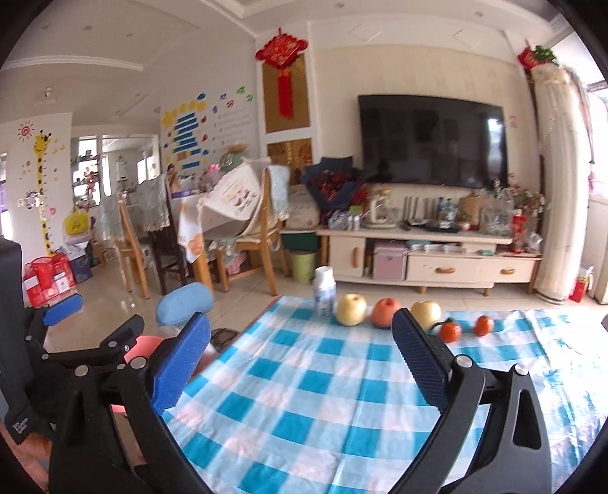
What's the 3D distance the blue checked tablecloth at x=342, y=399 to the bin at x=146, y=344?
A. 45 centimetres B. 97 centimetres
A
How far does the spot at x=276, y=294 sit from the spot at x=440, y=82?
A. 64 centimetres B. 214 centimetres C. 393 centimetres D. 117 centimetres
B
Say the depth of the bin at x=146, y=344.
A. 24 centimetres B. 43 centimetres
B
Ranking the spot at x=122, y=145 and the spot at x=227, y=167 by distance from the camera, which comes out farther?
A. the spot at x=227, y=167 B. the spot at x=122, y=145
B
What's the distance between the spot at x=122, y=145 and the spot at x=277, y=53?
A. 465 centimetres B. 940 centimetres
A
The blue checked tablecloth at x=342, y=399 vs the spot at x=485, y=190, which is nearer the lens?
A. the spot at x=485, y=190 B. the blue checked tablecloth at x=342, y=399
B
